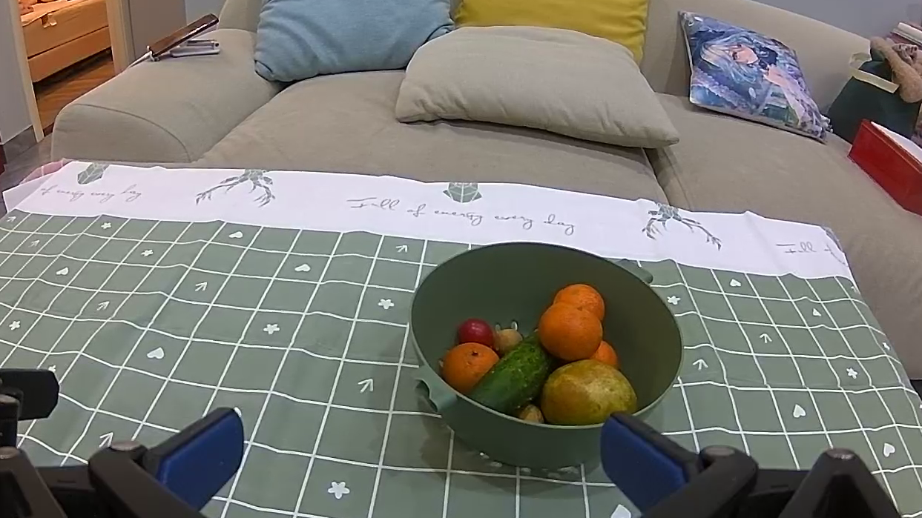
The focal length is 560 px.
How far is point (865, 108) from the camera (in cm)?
93.1
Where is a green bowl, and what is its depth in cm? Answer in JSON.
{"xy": [496, 282], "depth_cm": 45.8}
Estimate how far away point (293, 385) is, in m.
0.423
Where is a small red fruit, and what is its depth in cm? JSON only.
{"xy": [471, 330], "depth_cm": 44.1}
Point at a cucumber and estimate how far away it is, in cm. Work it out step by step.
Pixel: (521, 373)
Opposite edges: (498, 361), (535, 398)
Size in the image = sqrt((535 - 498)^2 + (398 - 361)^2) = 52 px
Actual size: about 3.6 cm
Distance from the camera = focal length * actual size / size in the image = 560 * 3.6 / 52 = 38.8 cm
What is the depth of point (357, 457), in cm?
37.2
